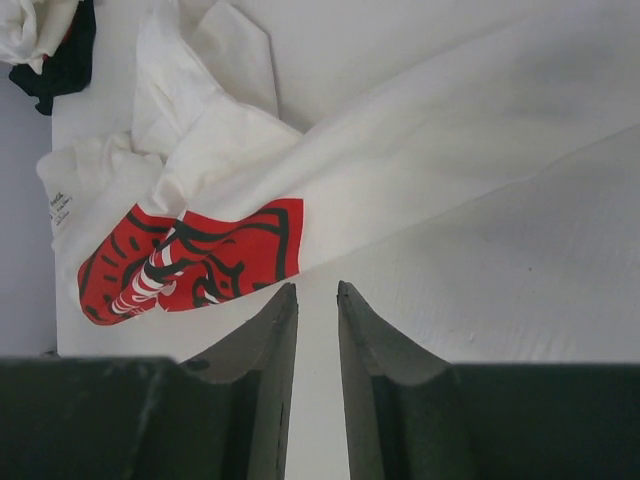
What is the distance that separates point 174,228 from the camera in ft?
0.878

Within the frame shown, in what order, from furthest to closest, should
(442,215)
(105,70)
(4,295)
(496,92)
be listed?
(4,295) > (105,70) > (442,215) > (496,92)

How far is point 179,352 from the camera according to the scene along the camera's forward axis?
402mm

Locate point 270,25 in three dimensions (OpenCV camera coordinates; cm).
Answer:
(-3.6, -15.7, 27.6)

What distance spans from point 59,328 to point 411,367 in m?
0.737

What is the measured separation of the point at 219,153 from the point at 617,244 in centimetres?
22.3

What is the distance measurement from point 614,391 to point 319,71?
0.256 metres

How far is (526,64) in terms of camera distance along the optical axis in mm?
157

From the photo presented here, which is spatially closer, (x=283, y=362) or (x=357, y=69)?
(x=283, y=362)

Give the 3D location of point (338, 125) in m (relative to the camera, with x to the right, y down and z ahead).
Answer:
(0.009, -0.061, 0.200)

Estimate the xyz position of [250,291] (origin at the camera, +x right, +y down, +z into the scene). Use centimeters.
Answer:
(-5.3, 3.4, 29.0)

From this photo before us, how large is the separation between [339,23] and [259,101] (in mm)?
71

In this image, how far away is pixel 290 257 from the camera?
10.03 inches

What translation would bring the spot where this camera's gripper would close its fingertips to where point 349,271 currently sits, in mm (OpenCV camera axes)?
(20, 0, 107)

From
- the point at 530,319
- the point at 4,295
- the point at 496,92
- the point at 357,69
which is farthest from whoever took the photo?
the point at 4,295

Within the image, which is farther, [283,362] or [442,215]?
[442,215]

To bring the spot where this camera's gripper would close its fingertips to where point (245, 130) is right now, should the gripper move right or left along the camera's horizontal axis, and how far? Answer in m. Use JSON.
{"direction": "left", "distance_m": 0.047}

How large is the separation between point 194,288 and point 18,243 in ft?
1.654

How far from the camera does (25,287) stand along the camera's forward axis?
2.157ft

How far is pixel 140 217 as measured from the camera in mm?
306

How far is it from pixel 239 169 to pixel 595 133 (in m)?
0.194

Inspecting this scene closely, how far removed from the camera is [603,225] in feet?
0.550

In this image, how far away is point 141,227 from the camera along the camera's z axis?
0.310m

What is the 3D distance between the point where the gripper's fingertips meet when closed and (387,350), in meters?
0.068

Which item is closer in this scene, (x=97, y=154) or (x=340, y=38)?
(x=340, y=38)

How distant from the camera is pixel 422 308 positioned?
0.740 feet

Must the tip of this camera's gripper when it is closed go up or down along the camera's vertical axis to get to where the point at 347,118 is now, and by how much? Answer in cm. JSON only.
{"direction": "up", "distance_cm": 8.2}
